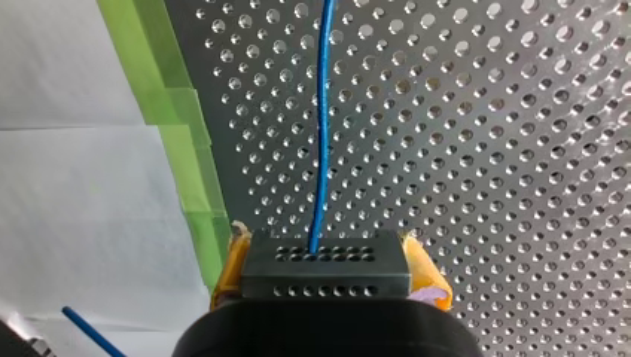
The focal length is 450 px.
farther from camera (the white sheet located at (x=76, y=185) vs the spot at (x=128, y=298)): the spot at (x=128, y=298)
camera proximity the spot at (x=197, y=246) vs the perforated worktop located at (x=482, y=149): the perforated worktop located at (x=482, y=149)
the spot at (x=139, y=316) or the spot at (x=165, y=106) in front: the spot at (x=165, y=106)
